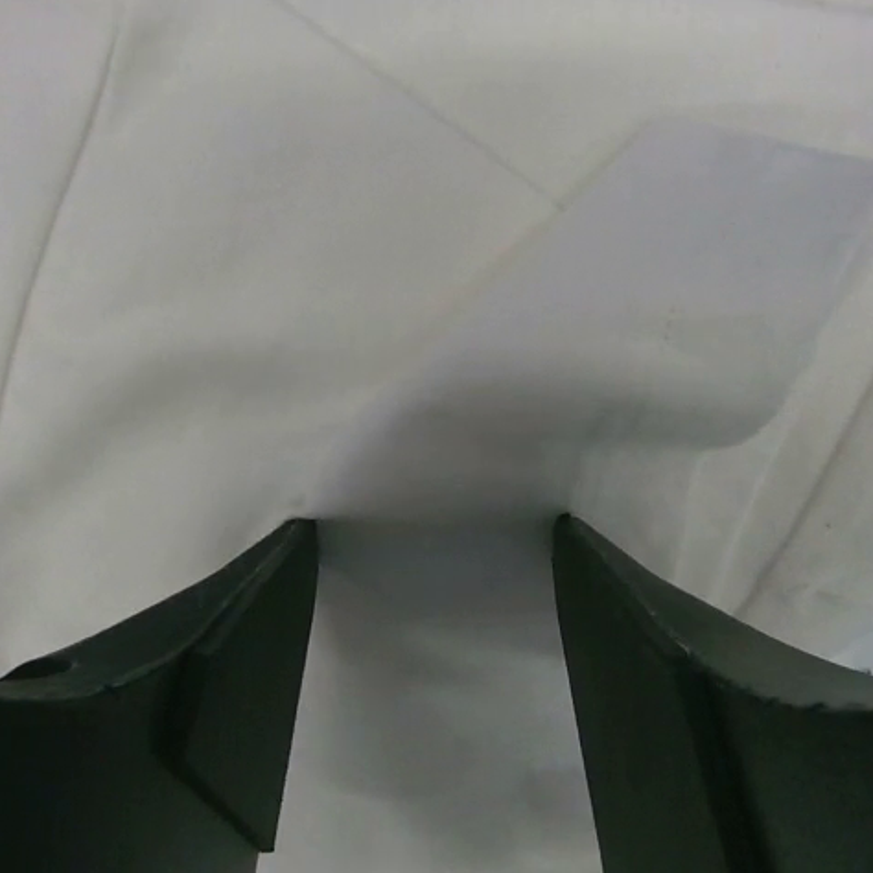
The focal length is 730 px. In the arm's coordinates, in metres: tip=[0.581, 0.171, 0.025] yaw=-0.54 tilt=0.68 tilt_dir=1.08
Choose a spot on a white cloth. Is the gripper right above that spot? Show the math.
White cloth: at (437, 269)
Spot straight below the gripper: (433, 520)
Gap right in the picture ≈ 0.001 m
Gap up in the picture ≈ 0.052 m
Picture right, in the arm's axes = (cos(yaw), sin(yaw)) = (cos(-0.54), sin(-0.54)) = (0.858, -0.514)
Picture up, in the arm's axes = (-sin(yaw), cos(yaw)) = (0.514, 0.858)
Move = gap right × picture right + gap up × picture up = 0.001 × (0.858, -0.514) + 0.052 × (0.514, 0.858) = (0.028, 0.044) m
Target = tip + move = (0.581, 0.171) + (0.028, 0.044) = (0.609, 0.215) m
Distance to move = √(0.028² + 0.044²) = 0.052 m
Lined up (within 0.02 m)? 0.052 ≥ 0.02, so no
